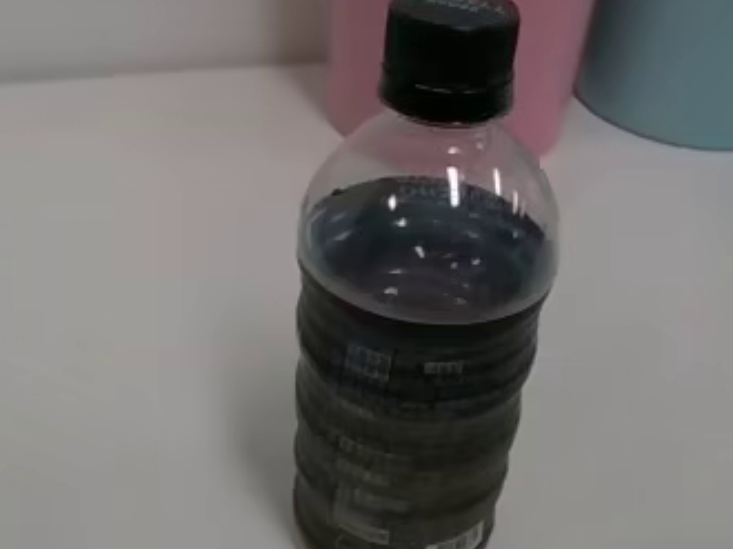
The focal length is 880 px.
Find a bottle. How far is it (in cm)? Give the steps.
Pixel: (423, 314)
Edges: (301, 289), (548, 295)
Size in pixels = sqrt((548 - 301)^2 + (295 - 289)^2) = 247 px
True size: about 6.4 cm
Depth = focal length * true size / size in pixels = 880 * 6.4 / 247 = 22.8 cm
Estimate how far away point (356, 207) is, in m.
0.210
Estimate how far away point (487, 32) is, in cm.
18.6
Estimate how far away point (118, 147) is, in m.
0.506
